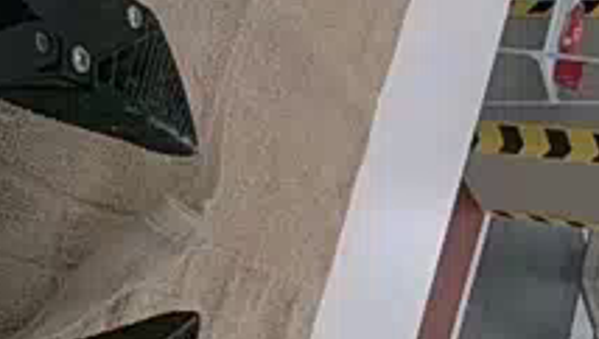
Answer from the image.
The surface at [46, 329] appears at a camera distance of 246 millimetres.
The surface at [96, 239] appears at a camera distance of 270 millimetres.
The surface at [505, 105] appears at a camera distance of 2373 millimetres.
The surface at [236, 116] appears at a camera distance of 328 millimetres.
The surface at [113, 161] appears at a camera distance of 275 millimetres.
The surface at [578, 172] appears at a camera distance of 2320 millimetres.
